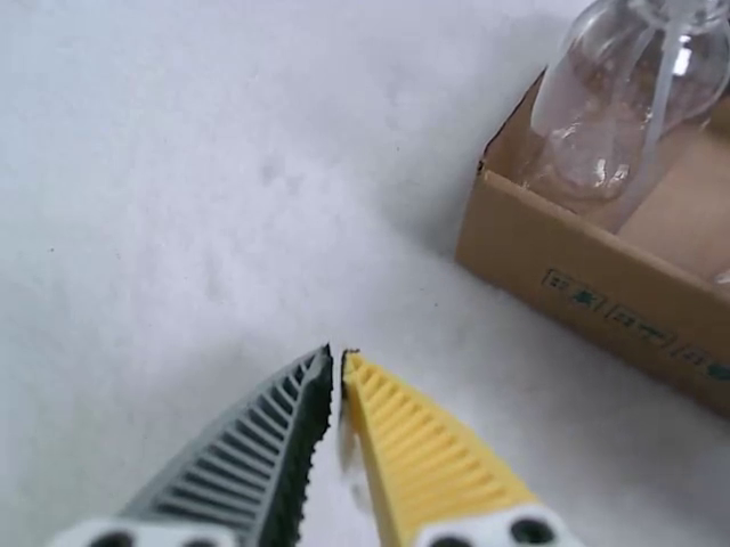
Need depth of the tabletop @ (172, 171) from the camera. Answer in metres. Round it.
About 0.23m.
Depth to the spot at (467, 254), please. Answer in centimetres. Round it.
About 19cm.
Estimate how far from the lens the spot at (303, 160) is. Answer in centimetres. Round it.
About 22cm.
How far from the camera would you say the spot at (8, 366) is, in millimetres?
About 188mm.
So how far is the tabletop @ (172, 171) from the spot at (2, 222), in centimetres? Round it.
About 7cm.
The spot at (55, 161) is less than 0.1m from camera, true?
No.
